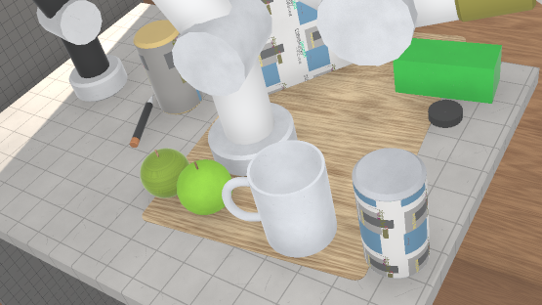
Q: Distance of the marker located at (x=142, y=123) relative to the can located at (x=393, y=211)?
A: 44.7 cm
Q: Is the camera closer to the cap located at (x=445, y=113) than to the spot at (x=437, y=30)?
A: Yes
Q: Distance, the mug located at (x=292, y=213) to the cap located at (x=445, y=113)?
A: 26.6 cm
